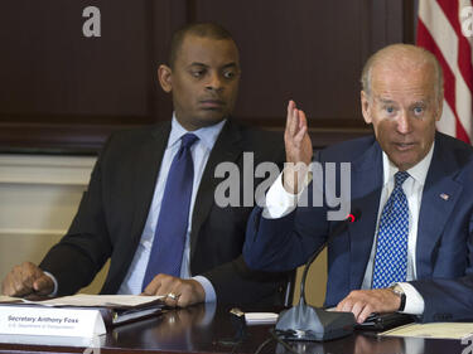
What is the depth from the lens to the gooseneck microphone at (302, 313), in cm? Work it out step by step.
Edges: (349, 215), (345, 336)
Physical size across the line of sight ~ 28.0 cm
Size in pixels = sqrt((349 - 345)**2 + (336 - 215)**2) = 121 px
Focal length ~ 1750 px
Depth = focal length * physical size / size in pixels = 1750 * 28.0 / 121 = 405.0 cm
